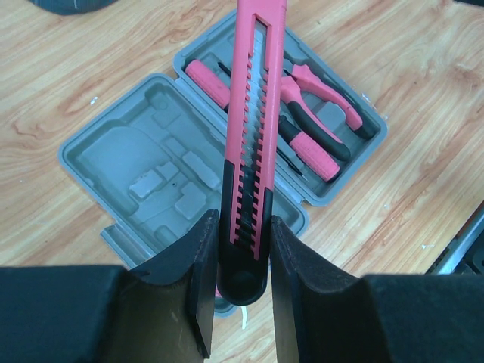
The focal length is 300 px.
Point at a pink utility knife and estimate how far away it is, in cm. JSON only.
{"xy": [249, 166], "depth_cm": 13.6}
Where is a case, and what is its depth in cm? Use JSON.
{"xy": [147, 158], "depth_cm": 27.4}
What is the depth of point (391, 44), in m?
0.354
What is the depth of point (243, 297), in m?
0.137
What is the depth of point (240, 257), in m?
0.135
